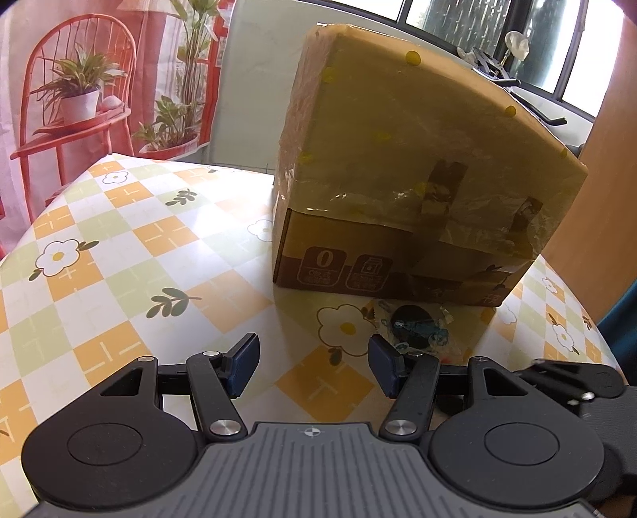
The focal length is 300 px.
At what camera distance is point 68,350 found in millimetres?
163

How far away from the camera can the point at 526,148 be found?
0.186m

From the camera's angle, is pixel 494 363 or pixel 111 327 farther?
pixel 111 327

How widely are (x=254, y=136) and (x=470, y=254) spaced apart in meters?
1.491

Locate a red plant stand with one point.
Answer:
[76, 120]

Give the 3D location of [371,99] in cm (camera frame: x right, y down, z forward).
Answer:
(3.5, -10.9, 16.3)

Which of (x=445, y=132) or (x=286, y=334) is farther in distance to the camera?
(x=286, y=334)

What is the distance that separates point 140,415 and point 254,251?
10.03 inches

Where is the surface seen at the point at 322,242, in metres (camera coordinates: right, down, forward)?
(0.005, -0.024, 0.240)

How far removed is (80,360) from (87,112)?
0.833 meters

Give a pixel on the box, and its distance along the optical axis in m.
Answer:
(418, 159), 0.195 m

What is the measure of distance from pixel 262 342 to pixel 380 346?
12.9 cm

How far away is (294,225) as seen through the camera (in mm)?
228

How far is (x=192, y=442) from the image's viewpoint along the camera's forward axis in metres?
0.053

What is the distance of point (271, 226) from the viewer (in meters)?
0.347

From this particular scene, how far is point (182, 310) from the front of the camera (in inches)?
8.93

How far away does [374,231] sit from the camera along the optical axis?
0.235m

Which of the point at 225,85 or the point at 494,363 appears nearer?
the point at 494,363

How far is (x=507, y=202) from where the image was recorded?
224mm
